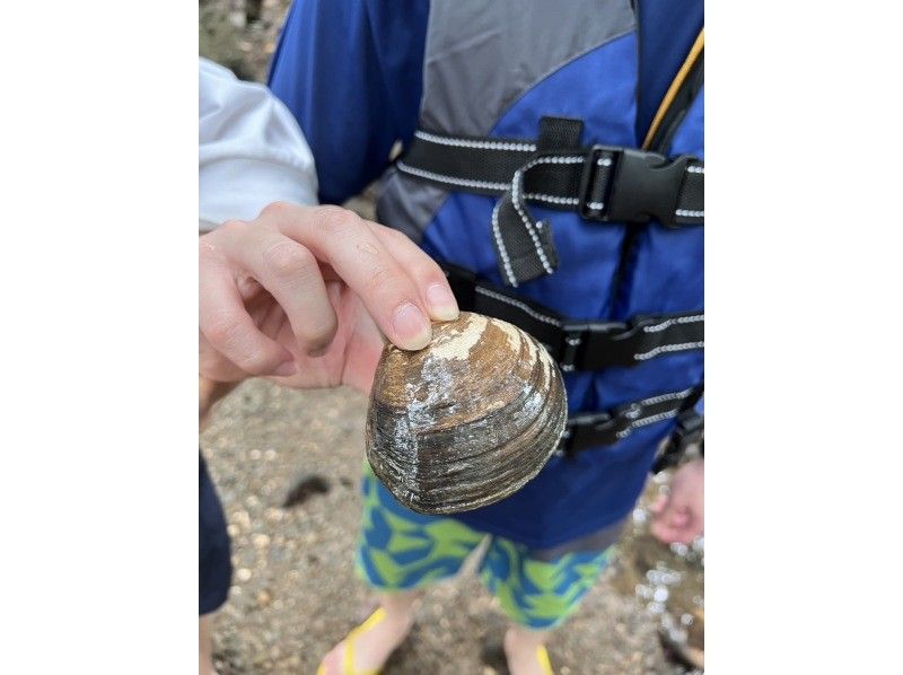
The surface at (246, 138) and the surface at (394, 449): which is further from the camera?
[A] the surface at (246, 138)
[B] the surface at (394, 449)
[A]
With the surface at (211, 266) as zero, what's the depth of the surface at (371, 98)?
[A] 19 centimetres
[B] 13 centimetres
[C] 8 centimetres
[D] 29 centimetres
[B]
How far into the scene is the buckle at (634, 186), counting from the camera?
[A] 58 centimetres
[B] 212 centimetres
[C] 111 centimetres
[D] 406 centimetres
[A]
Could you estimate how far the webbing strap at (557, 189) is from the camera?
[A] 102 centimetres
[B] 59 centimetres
[B]
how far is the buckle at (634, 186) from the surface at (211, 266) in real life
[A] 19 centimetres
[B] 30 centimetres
[B]
